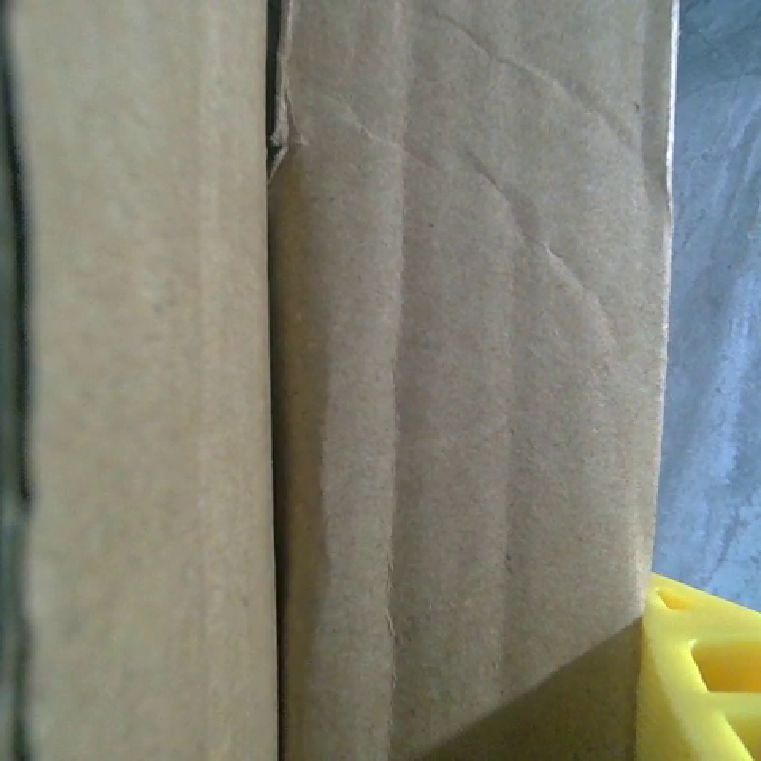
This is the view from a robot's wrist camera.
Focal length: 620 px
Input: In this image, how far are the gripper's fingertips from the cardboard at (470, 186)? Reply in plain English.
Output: The fingertips are 2.5 inches from the cardboard at (470, 186).
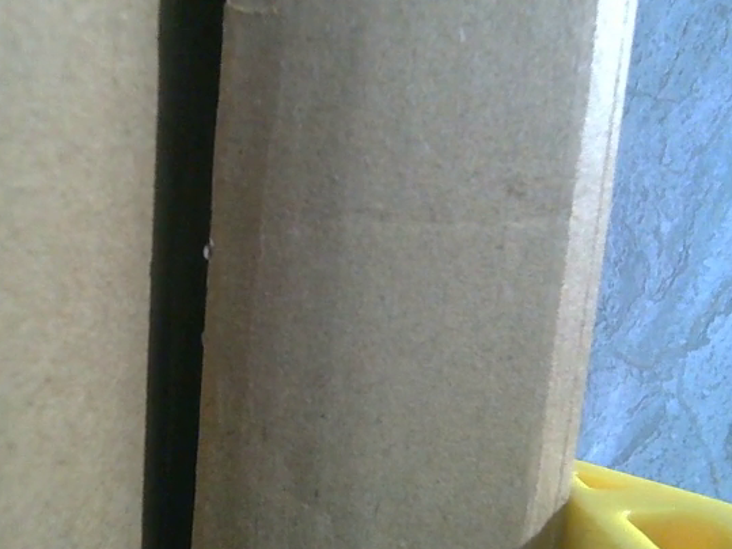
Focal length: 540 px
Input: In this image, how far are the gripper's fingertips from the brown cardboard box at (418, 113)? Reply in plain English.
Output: The fingertips are 2.5 inches from the brown cardboard box at (418, 113).
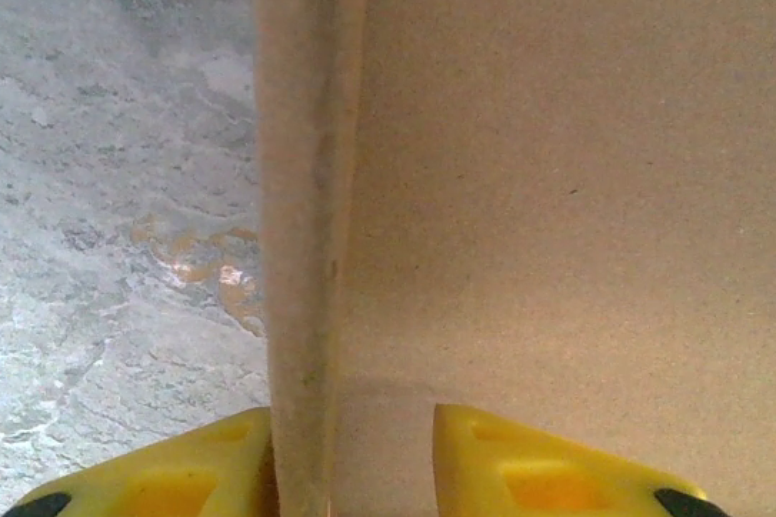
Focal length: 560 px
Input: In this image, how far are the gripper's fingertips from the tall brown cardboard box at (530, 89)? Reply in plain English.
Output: The fingertips are 2.8 inches from the tall brown cardboard box at (530, 89).
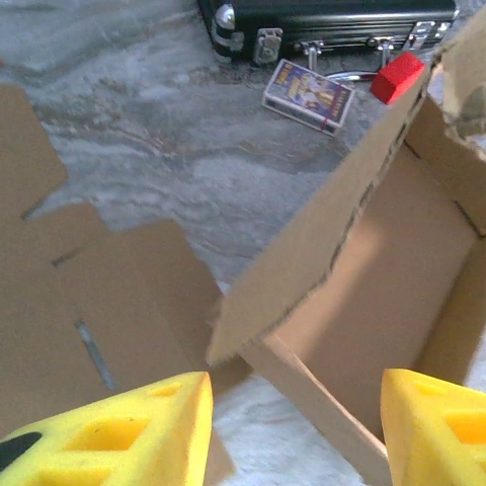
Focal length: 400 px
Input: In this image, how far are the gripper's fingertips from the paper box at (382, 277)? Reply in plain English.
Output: The fingertips are 10.9 inches from the paper box at (382, 277).
